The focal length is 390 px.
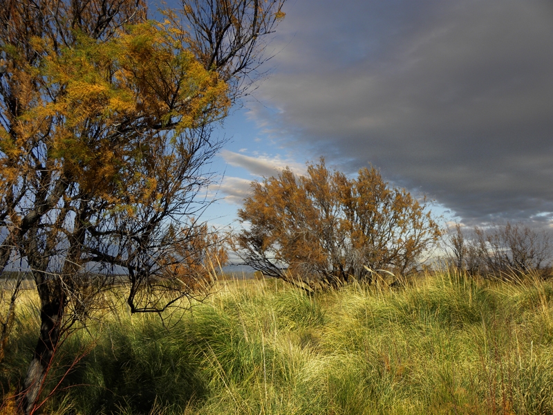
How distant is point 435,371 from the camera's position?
3.98 metres

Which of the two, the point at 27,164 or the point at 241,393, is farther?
the point at 241,393

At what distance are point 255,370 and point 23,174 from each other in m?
2.87

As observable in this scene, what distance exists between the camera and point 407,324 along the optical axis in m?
5.65

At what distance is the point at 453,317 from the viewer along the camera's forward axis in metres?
5.93

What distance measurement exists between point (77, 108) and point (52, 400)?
2.91 metres

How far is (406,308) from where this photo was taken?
6137 millimetres

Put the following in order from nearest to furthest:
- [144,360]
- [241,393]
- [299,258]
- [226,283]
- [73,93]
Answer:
[73,93] < [241,393] < [144,360] < [226,283] < [299,258]

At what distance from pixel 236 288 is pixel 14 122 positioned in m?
4.04

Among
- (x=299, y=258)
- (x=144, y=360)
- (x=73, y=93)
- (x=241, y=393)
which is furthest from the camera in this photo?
(x=299, y=258)

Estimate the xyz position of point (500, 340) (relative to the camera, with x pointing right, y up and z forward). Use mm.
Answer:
(2590, -1537, 4547)

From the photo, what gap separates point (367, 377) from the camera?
4.02 metres

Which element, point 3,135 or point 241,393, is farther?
point 241,393

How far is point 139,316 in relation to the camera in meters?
6.24

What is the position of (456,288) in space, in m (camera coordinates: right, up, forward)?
(2.96, -1.34, 6.48)

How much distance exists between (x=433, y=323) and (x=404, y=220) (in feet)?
22.6

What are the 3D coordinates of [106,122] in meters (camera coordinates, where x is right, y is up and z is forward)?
(-1.45, 0.72, 3.37)

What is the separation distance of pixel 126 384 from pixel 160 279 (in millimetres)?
1539

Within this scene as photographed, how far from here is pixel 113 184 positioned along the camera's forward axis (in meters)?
3.42

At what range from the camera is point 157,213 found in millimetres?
3508

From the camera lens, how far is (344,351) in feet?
16.8

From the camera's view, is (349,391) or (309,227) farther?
(309,227)

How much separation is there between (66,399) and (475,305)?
218 inches
